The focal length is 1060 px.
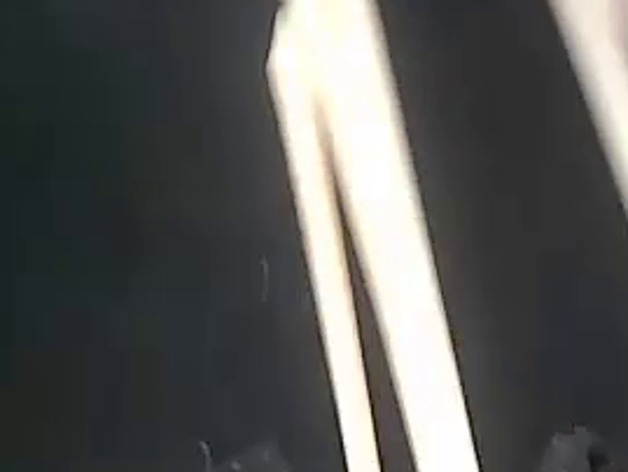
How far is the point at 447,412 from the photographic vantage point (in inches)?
7.63

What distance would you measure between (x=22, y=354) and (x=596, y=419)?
4.16 inches

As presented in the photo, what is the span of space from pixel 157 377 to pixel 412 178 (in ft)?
0.19

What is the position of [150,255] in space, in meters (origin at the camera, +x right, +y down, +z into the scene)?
(-0.029, 0.004, 0.190)

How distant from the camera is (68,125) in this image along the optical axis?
0.19 meters

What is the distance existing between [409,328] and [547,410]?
3.1 centimetres

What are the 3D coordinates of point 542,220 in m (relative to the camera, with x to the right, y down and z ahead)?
(0.042, -0.003, 0.195)

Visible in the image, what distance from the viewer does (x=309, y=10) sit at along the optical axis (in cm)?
19.2

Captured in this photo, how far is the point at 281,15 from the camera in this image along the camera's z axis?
0.19m

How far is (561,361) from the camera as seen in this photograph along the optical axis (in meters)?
0.20

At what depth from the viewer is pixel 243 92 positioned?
191mm

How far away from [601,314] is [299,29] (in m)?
0.08

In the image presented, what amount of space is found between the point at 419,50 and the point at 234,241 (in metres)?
0.05

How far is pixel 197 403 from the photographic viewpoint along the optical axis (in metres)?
0.19

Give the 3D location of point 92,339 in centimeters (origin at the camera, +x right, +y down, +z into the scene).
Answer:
(-3.9, 1.8, 18.9)

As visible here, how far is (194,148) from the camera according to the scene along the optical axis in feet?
0.62

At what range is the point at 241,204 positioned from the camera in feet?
0.63

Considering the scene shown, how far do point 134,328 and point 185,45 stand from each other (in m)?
0.05
